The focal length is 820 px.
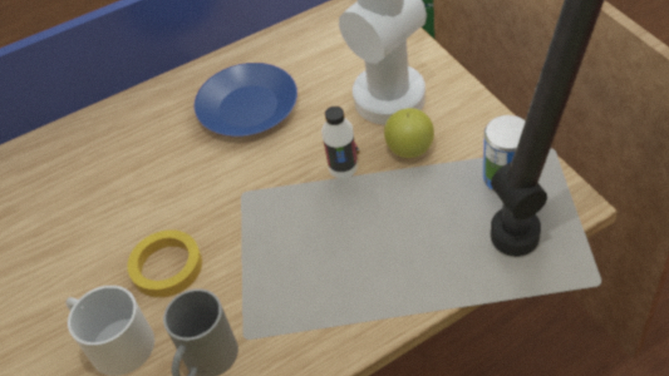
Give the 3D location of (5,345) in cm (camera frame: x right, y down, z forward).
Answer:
(-46.2, 22.1, 122.2)

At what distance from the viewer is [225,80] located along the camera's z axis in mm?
1498

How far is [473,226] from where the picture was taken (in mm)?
1250

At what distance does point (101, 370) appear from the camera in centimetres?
116.5

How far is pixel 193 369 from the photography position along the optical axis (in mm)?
1126

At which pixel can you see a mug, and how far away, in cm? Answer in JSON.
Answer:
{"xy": [206, 347], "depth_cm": 108.9}

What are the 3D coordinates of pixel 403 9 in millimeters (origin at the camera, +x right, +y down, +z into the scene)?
(107, -279, 1264)

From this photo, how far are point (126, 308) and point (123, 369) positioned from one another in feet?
0.279

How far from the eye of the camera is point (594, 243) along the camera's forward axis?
168.5 cm

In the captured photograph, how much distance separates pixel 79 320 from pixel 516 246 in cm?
61.3

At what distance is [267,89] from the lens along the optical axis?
58.54 inches

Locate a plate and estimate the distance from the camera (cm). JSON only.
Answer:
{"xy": [245, 99], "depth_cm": 147.7}

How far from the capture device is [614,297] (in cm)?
171.7

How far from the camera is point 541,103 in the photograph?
1004 mm
